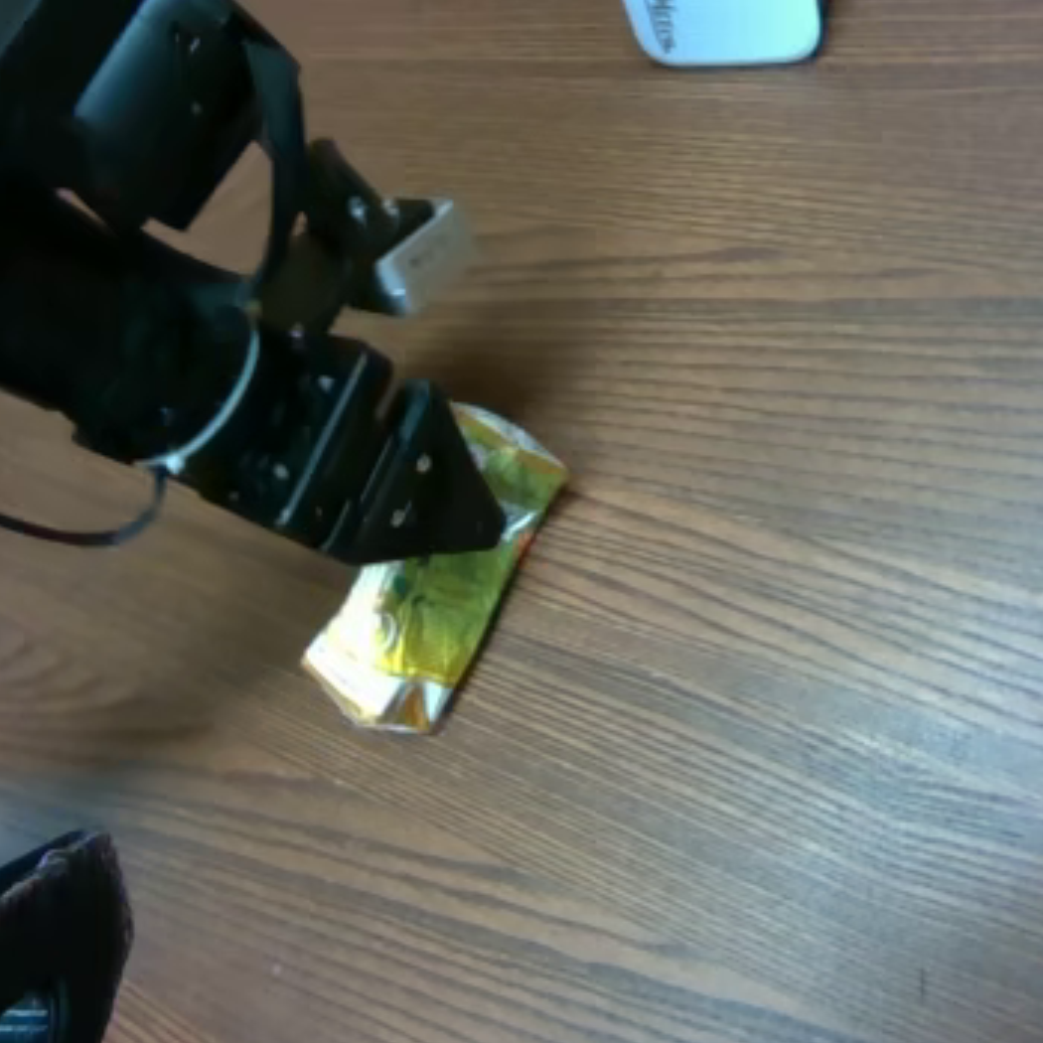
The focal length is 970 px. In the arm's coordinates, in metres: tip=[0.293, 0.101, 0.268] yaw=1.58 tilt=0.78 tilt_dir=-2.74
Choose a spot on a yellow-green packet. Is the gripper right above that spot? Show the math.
Yellow-green packet: at (394, 651)
Where the gripper would land: (869, 832)
Gap right in the picture ≈ -0.174 m
Gap up in the picture ≈ 0.069 m
Picture right, in the arm's axes = (cos(yaw), sin(yaw)) = (cos(1.58), sin(1.58)) = (-0.009, 1.000)
Picture up, in the arm's axes = (-sin(yaw), cos(yaw)) = (-1.000, -0.009)
Move = gap right · picture right + gap up · picture up = -0.174 · (-0.009, 1.000) + 0.069 · (-1.000, -0.009) = (-0.067, -0.175) m
Target = tip + move = (0.293, 0.101) + (-0.067, -0.175) = (0.226, -0.074) m
Distance to move = √((-0.067)² + (-0.175)²) = 0.187 m
Lined up (within 0.02 m)? 0.187 ≥ 0.02, so no
